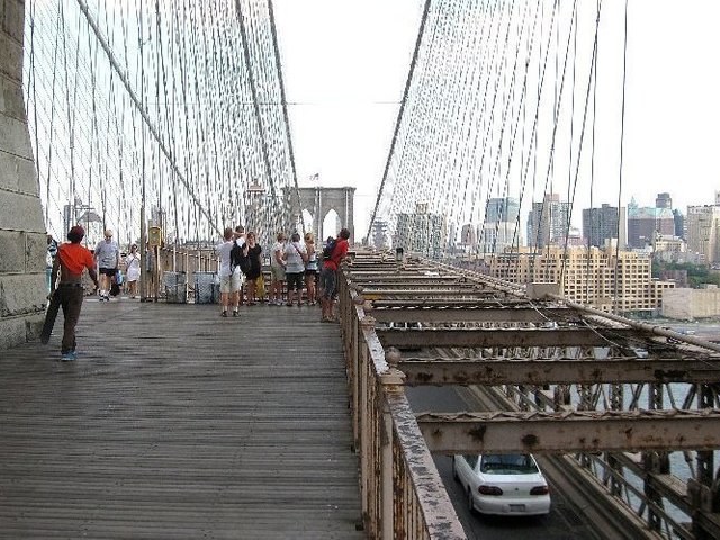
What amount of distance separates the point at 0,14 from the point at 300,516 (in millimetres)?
6208

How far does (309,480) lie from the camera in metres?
3.87

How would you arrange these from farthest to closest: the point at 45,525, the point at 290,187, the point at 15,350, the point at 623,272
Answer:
1. the point at 290,187
2. the point at 623,272
3. the point at 15,350
4. the point at 45,525

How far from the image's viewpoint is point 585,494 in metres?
11.3

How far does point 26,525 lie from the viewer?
10.7ft

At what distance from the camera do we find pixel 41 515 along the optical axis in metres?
3.38

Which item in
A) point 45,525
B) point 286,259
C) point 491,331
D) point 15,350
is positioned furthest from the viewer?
point 286,259

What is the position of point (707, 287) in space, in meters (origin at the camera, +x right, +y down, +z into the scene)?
(3.35, 0.17, 8.22)

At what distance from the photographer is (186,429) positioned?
187 inches

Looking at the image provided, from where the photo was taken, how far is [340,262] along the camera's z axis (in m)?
10.7

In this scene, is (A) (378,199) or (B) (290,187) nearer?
(B) (290,187)

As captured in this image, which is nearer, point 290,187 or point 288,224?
point 288,224

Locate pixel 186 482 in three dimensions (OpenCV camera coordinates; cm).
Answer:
(-79, 97, 383)

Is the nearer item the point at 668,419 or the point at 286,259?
the point at 668,419

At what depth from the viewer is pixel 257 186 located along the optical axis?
2043cm

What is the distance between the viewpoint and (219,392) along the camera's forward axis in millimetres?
5787

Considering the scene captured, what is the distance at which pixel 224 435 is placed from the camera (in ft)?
15.2

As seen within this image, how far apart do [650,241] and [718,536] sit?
21.2 ft

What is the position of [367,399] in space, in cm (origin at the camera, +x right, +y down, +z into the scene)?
(3, 50, 328)

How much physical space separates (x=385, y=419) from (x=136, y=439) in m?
2.59

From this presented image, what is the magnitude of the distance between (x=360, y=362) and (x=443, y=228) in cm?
2537

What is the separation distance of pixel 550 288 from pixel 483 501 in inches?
303

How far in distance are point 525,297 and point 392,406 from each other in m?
6.06
